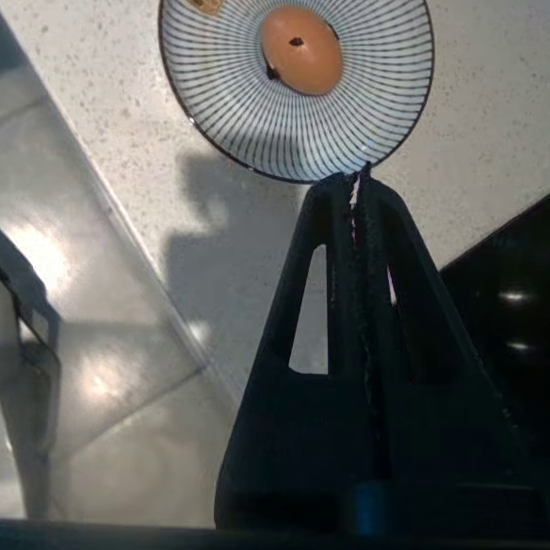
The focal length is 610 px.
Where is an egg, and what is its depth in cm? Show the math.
Location: (299, 41)
Opposite edges: (267, 15), (336, 84)
Apparent span = sqrt((336 - 267)^2 + (84 - 15)^2) = 98 px
Real span ≈ 5.8 cm
Depth = focal length * real span / apparent span = 610 * 5.8 / 98 = 36.1 cm
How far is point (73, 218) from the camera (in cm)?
114.4
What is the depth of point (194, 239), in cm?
38.2
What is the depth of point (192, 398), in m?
1.217
